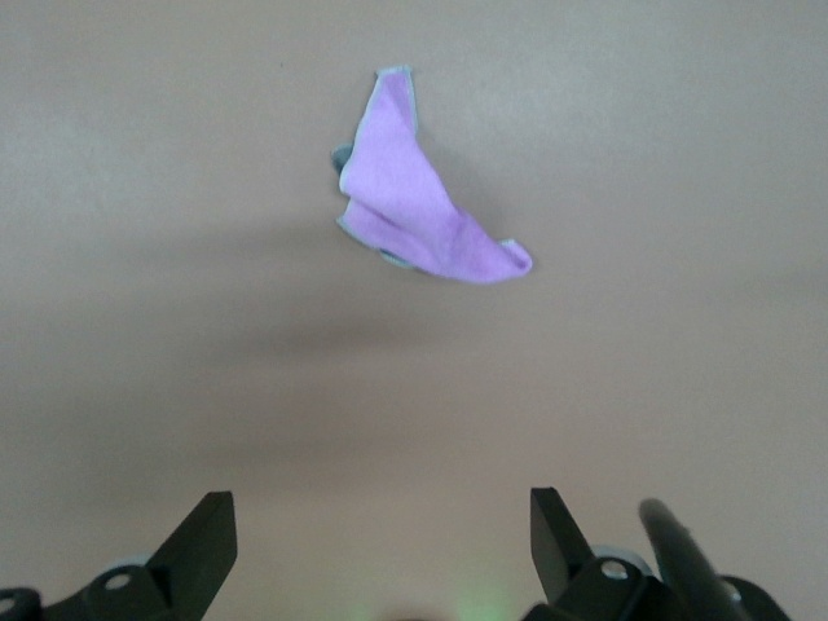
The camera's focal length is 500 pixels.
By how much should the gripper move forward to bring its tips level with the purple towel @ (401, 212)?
The purple towel @ (401, 212) is 0.308 meters ahead.
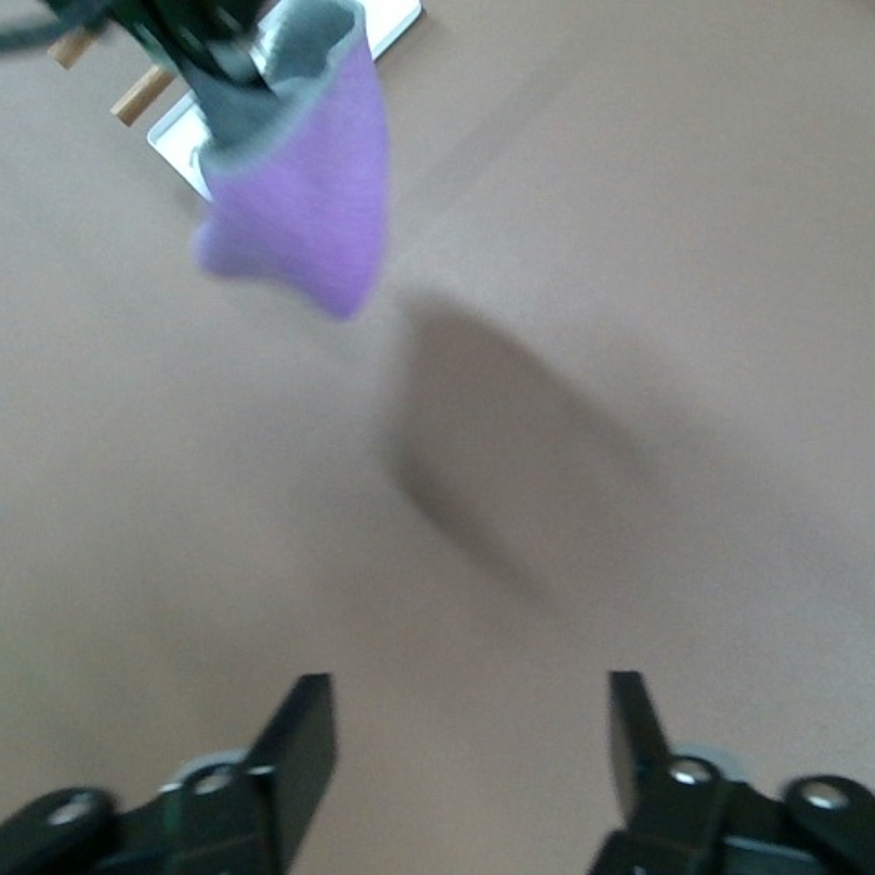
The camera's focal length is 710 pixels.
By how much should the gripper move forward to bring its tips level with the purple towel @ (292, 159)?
The purple towel @ (292, 159) is 0.179 meters ahead.
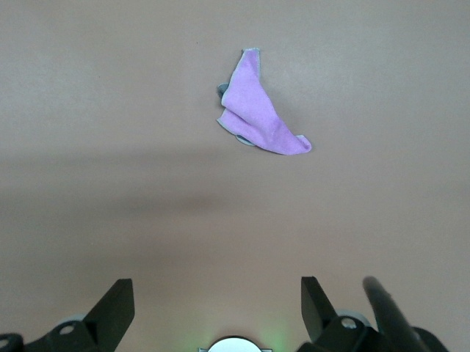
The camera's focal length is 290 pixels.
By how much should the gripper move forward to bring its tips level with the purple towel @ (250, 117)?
The purple towel @ (250, 117) is 0.391 meters ahead.
